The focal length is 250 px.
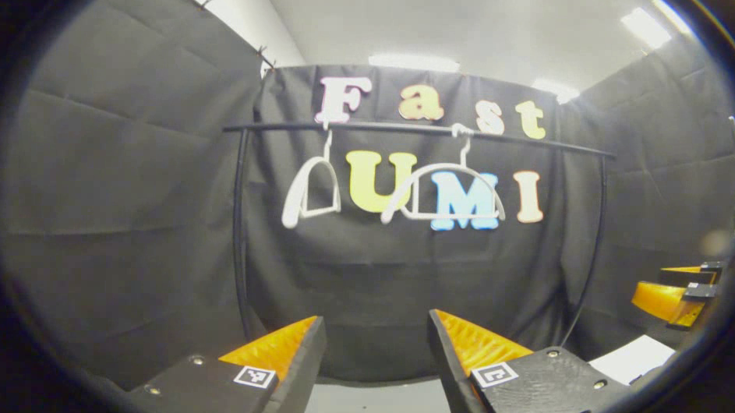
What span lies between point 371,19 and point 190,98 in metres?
2.317

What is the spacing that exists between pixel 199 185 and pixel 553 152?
1.710 meters

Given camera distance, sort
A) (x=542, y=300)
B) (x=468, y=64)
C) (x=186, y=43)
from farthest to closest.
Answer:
(x=468, y=64)
(x=542, y=300)
(x=186, y=43)

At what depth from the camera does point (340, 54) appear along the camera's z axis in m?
2.610

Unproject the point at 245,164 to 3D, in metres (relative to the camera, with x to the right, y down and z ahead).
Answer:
(-0.606, -0.231, 1.117)

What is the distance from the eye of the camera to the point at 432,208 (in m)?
1.117

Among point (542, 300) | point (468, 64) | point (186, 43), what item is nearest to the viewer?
point (186, 43)

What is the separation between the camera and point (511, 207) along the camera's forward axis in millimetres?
1025

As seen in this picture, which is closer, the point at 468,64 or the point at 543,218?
the point at 543,218

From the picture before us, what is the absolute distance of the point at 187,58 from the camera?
0.655 metres

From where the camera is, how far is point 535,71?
2074 mm

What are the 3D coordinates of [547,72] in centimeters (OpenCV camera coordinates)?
(219.6, -178.8, 197.6)

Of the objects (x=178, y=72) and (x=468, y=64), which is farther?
(x=468, y=64)

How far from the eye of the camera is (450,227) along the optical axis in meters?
1.040

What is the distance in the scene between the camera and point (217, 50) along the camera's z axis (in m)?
0.808

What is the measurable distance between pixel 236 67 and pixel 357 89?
68.5 cm

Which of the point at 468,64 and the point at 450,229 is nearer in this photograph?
the point at 450,229

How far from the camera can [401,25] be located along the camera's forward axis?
2.024m

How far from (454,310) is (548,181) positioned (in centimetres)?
85.0

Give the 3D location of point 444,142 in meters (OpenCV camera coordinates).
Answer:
(0.372, -0.342, 1.118)

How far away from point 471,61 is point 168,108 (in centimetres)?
313.3

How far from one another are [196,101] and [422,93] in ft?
3.694

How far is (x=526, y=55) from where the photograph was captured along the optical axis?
188.7 centimetres
